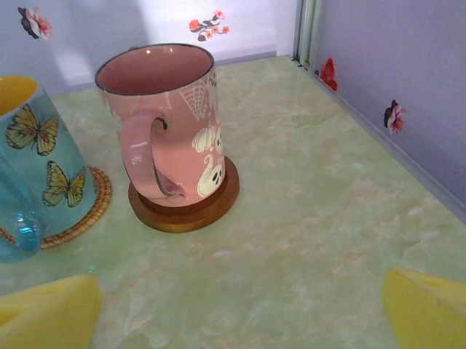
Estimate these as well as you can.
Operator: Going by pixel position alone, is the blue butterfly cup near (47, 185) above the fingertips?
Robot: yes
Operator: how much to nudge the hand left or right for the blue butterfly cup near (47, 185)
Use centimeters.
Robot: 14.5 left
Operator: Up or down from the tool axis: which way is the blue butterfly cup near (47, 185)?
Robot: down
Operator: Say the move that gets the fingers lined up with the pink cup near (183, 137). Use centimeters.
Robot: 3.9 left, then 1.1 up
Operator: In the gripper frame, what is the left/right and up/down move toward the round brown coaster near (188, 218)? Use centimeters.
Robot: 4.3 left, then 6.7 down
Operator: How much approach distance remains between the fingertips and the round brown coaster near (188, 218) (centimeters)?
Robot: 14.2
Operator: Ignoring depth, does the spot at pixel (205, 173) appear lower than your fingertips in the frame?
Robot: no
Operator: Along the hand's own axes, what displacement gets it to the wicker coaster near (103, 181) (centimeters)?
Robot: 14.1 left, then 5.9 down, then 19.9 forward
